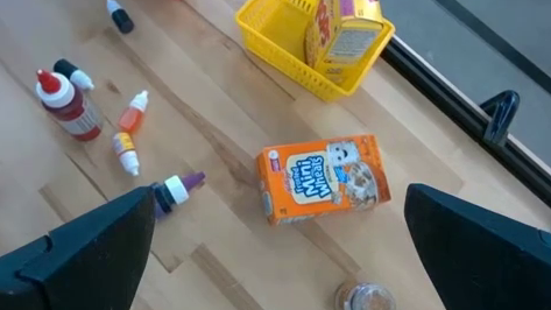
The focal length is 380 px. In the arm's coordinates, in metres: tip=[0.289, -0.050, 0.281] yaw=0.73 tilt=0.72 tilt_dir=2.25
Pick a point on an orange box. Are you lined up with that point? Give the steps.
Orange box: at (323, 177)
Going straight down, the gripper lands at: (250, 258)
Error right in the picture ≈ 0.069 m
Error up in the picture ≈ 0.076 m
Picture right, in the arm's axes = (cos(yaw), sin(yaw)) = (cos(0.73), sin(0.73)) = (0.745, 0.667)
Picture up, in the arm's axes = (-sin(yaw), cos(yaw)) = (-0.667, 0.745)
Move = error right × picture right + error up × picture up = 0.069 × (0.745, 0.667) + 0.076 × (-0.667, 0.745) = (0.001, 0.103) m
New position = tip + move = (0.289, -0.050) + (0.001, 0.103) = (0.290, 0.053) m
Length of the move = √(0.001² + 0.103²) = 0.103 m
Lined up (within 0.02 m)? 0.103 ≥ 0.02, so no
